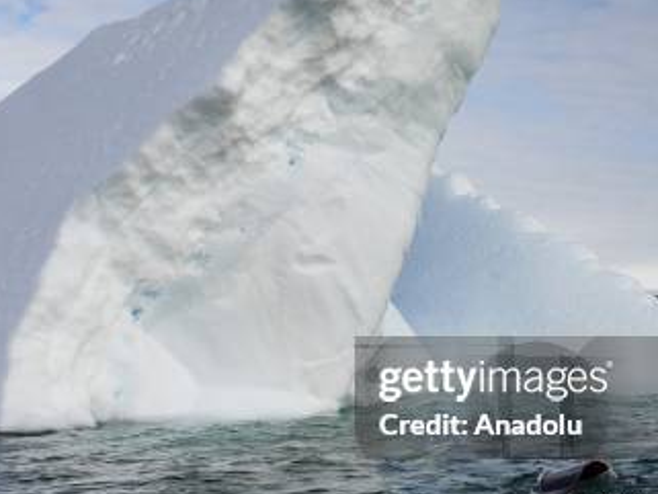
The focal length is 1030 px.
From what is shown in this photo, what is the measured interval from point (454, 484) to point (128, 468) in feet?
11.3

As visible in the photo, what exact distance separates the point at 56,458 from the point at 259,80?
7210 millimetres

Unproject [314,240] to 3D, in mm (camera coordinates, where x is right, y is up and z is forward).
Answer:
(-245, 103, 17200)

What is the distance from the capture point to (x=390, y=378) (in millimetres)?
19794

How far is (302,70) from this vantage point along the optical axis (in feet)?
56.1

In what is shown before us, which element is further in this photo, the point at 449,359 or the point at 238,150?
the point at 449,359

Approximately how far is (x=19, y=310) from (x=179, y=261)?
3.04m

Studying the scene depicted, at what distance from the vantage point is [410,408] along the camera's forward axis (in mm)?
18685

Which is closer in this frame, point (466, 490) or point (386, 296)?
point (466, 490)

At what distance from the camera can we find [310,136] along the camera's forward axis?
58.8ft

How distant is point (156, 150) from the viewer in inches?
604

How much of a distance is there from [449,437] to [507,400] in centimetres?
650

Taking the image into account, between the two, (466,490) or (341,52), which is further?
(341,52)

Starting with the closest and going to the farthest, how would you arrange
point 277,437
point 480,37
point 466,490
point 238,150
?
point 466,490, point 277,437, point 238,150, point 480,37

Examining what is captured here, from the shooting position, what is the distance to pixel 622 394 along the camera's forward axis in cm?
2160

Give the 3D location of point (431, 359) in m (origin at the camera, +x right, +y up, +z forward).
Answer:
(2.10, -2.32, 21.55)

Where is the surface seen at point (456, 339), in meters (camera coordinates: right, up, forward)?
(2.58, -1.89, 21.43)

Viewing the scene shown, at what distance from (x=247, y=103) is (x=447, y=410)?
6.48 meters

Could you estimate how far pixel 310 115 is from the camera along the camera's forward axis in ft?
58.3

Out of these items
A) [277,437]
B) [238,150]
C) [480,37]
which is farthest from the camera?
[480,37]

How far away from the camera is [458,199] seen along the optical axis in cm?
2375

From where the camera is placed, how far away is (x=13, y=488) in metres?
9.80

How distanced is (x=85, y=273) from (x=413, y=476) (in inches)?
249
